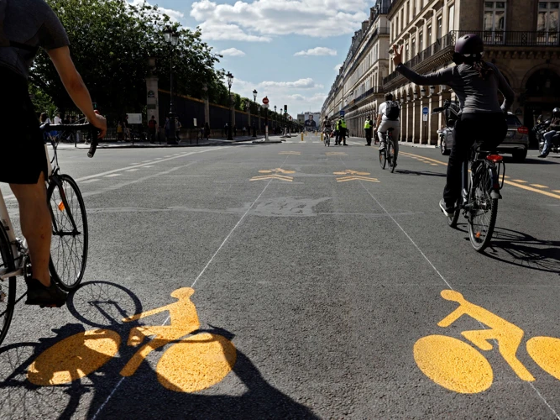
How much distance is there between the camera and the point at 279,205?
7732mm

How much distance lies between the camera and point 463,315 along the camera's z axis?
3282 millimetres

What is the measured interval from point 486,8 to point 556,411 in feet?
127

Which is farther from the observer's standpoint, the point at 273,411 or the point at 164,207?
the point at 164,207

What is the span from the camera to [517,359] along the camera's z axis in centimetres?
266

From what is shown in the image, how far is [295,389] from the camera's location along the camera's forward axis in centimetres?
236

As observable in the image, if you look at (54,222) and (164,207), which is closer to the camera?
(54,222)

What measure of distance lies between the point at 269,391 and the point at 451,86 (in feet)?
13.0

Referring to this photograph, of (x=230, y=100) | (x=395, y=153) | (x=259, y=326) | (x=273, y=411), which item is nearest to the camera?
(x=273, y=411)

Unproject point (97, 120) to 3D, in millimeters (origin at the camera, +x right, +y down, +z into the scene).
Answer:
(-976, -479, 3108)

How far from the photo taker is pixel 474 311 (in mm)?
3359

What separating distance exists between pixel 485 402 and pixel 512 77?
3757 cm

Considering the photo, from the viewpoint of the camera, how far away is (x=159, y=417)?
2141mm

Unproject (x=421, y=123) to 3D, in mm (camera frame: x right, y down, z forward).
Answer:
(11304, -6922, 45739)

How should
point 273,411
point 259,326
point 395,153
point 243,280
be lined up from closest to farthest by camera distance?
point 273,411, point 259,326, point 243,280, point 395,153

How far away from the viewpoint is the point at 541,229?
19.7 feet

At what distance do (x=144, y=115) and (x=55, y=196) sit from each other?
46464 mm

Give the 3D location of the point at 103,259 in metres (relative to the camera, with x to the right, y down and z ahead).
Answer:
(-1.40, 0.40, 4.60)

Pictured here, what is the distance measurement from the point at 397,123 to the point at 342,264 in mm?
9504

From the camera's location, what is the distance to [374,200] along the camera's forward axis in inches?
326

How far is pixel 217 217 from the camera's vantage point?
6741 millimetres

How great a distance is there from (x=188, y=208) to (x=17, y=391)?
201 inches

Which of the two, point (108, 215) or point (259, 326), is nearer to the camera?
point (259, 326)
